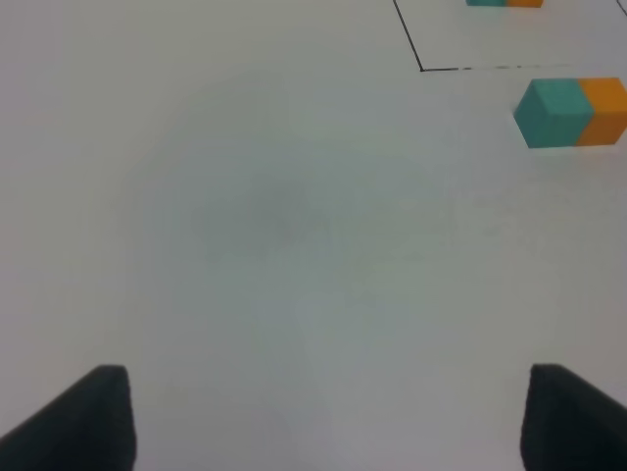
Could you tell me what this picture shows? Two dark gripper fingers point toward a mostly empty pale grey surface, with a teal and orange block on the right, part of a similar one at the top edge, and thin black lines nearby.
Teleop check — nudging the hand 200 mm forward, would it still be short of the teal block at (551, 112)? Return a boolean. true
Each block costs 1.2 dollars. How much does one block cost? 1.2 dollars
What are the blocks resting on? a pale grey surface
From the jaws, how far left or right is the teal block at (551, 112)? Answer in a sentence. My estimate is 180 mm right.
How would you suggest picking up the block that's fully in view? grip it gently by two opposite sides
